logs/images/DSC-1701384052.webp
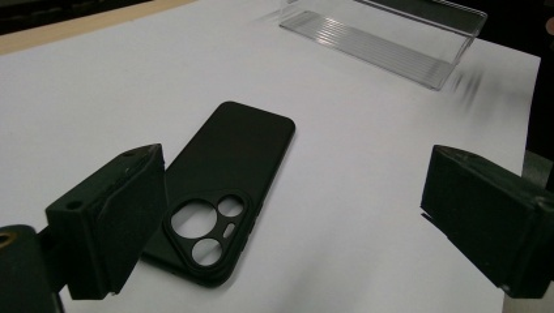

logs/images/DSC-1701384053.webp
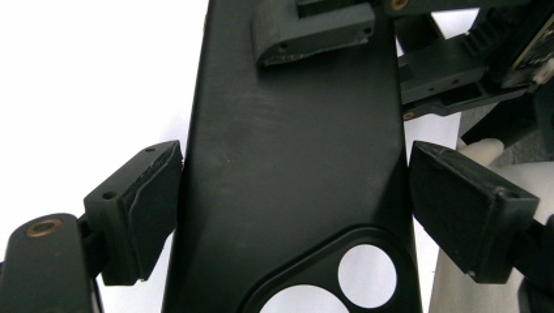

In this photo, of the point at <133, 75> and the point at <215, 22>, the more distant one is the point at <133, 75>.
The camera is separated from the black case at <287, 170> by nine centimetres.
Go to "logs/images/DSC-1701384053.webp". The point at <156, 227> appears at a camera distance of seven centimetres.
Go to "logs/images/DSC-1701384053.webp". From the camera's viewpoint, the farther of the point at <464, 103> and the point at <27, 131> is the point at <27, 131>.
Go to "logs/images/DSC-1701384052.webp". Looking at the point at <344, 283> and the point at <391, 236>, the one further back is the point at <391, 236>.
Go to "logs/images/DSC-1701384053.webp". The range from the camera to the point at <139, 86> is twenty-two centimetres.
